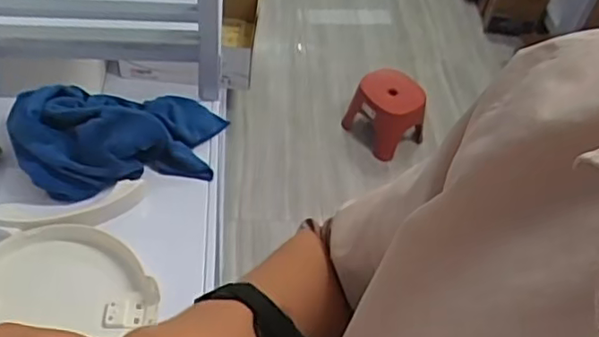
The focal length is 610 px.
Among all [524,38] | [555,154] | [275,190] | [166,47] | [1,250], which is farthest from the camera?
[524,38]

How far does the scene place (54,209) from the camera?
0.767 meters

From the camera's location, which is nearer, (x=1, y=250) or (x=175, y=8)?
(x=1, y=250)

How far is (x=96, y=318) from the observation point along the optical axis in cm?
66.8

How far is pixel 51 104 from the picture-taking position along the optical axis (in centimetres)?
78.4

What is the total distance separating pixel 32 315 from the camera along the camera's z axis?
66.4 centimetres

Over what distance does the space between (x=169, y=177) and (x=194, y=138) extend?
0.068 m

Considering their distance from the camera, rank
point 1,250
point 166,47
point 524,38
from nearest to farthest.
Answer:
point 1,250 < point 166,47 < point 524,38

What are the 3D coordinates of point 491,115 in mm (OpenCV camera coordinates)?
(94, -26, 307)

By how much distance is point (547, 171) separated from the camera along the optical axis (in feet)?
0.917

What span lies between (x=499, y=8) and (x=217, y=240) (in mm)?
2156

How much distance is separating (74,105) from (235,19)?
5.236ft

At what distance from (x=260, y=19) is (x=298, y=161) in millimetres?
611

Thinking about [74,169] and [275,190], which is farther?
[275,190]

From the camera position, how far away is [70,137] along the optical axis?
768 mm

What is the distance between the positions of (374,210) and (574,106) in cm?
16.5

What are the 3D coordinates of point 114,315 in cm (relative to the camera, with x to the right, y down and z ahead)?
(-20.2, 16.0, 65.9)

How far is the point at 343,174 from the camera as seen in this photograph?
86.47 inches

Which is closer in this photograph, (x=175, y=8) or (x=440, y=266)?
(x=440, y=266)

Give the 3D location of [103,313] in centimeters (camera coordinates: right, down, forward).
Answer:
(-21.6, 15.9, 66.8)

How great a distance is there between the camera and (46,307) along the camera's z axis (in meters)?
0.669

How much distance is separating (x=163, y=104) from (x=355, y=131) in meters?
1.438

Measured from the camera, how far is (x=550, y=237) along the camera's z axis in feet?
0.898
